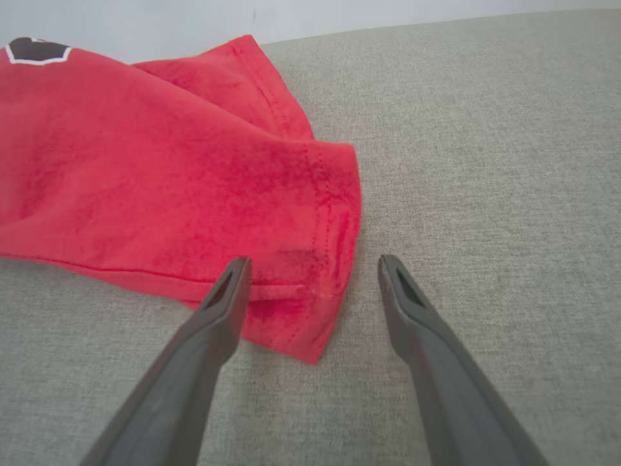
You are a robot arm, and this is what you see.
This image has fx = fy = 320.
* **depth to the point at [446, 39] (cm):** 27.0
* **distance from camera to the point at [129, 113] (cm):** 16.5
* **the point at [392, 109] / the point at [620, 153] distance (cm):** 11.8
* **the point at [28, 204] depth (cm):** 15.7
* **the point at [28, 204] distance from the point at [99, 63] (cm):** 8.0
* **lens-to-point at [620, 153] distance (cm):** 14.5
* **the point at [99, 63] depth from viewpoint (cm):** 17.3
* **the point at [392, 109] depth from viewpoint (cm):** 19.6
